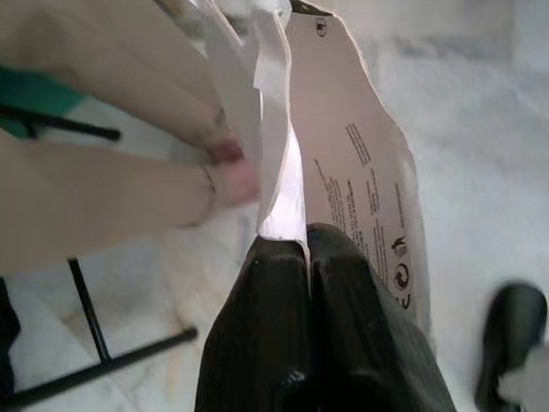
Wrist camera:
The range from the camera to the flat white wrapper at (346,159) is 14.7 cm.
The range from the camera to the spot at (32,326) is 91.0 cm.
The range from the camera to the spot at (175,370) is 75.0 cm.
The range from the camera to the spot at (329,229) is 8.7 cm.
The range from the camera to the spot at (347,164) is 14.7 cm.
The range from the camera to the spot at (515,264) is 57.2 cm.
